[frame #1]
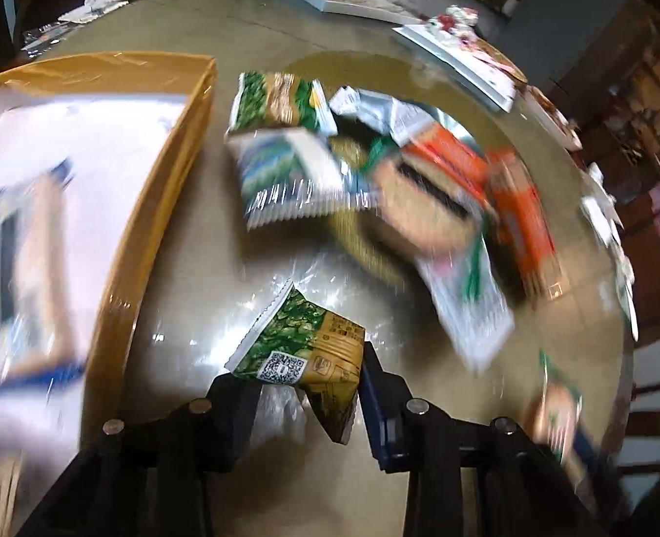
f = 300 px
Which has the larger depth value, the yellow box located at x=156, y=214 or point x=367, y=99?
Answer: Point x=367, y=99
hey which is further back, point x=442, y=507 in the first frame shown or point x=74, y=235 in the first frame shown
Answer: Point x=74, y=235 in the first frame shown
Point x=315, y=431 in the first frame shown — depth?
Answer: 15.3 cm
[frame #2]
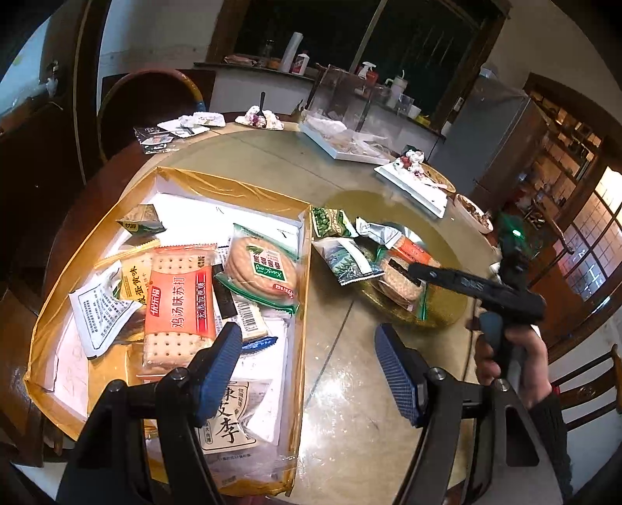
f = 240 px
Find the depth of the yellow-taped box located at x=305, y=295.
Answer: 21.0 cm
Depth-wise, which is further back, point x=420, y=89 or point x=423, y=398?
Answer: Point x=420, y=89
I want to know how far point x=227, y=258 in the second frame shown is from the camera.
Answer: 21.2 cm
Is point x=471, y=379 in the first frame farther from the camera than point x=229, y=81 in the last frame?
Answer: No
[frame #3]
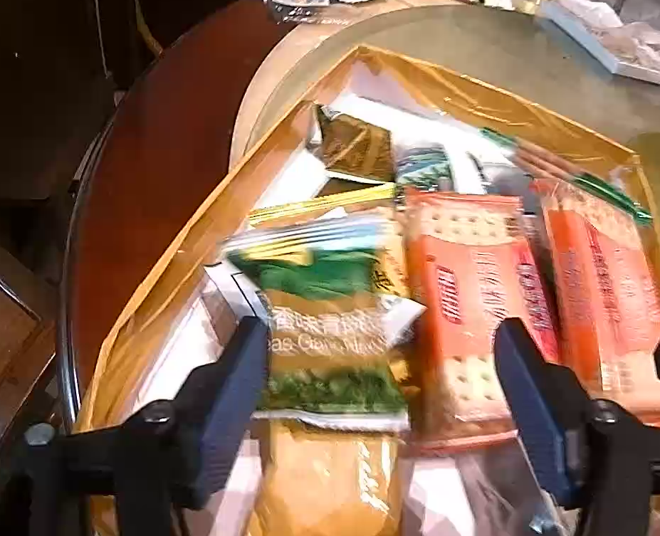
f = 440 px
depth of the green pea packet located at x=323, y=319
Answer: 12.9 cm
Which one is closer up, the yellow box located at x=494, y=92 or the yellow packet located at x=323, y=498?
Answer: The yellow packet
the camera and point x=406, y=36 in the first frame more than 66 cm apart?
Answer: No
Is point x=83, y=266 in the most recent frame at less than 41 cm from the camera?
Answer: Yes
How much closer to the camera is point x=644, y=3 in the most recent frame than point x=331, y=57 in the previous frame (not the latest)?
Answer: 66.5 cm
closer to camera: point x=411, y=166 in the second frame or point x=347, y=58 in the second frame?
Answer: Point x=411, y=166 in the second frame
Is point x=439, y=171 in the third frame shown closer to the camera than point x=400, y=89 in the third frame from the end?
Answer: Yes
